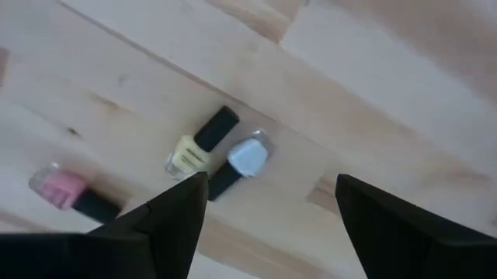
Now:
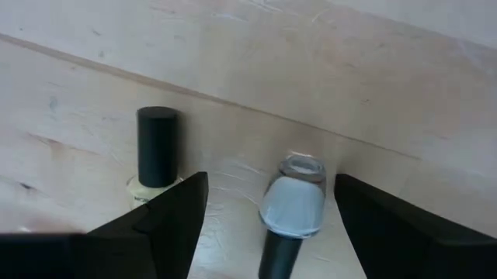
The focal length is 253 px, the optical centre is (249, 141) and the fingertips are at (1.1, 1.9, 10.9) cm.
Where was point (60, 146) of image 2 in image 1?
[116, 107]
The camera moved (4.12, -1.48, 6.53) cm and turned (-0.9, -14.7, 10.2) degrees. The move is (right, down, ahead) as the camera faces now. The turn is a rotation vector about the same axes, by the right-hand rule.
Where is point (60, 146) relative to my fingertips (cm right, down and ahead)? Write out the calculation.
Same point in image 1: (116, 107)
Lens distortion: small
Corrected for the turn = (116, 107) rotated by (0.9, 14.7, -10.2) degrees = (186, 123)
Disparity in x = 186 - 60 = 126 px
Pixels from centre = 186 - 249 = -63 px
Depth = (focal length · move right - pixels from centre · move ahead) / disparity = (253 · 4.12 - (-63) · 6.53) / 126 = (1042.36 - (-411.39)) / 126 = 1453.75 / 126 = 11.5 cm
Right of the camera = (x - centre x) · depth / focal length = (60 - 249) · 11.5 / 253 = -8.6 cm
Down from the camera = (y - centre y) · depth / focal length = (146 - 141) · 11.5 / 253 = 0.2 cm
Offset = (right, down, depth) - fingertips = (-8.6, 0.2, 11.5) - (1.1, 1.9, 10.9) = (-9.7, -1.7, 0.6) cm
Between the fingers? no
